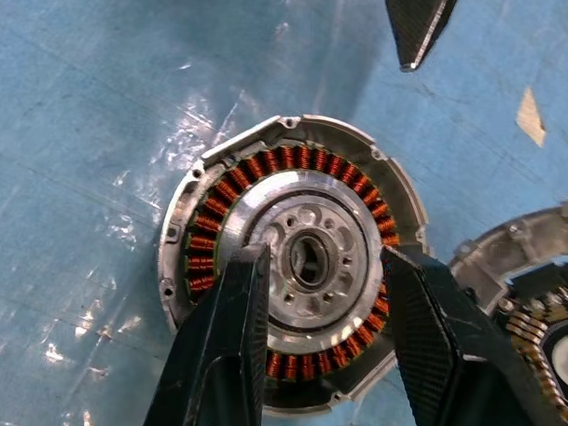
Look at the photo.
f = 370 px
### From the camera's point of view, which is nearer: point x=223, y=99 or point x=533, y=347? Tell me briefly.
Weighing point x=223, y=99 against point x=533, y=347 for camera distance, the nearer is point x=533, y=347.

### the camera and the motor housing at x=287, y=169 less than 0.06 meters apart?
no

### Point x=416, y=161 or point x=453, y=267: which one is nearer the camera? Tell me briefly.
Looking at point x=416, y=161 and point x=453, y=267, the camera sits closer to point x=453, y=267.

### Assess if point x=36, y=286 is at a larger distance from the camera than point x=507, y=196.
no

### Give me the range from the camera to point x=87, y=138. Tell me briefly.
From the viewpoint of this photo, point x=87, y=138 is 0.129 meters away.

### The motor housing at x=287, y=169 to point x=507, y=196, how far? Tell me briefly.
The real-world distance between the motor housing at x=287, y=169 and point x=507, y=196 is approximately 0.156 meters.

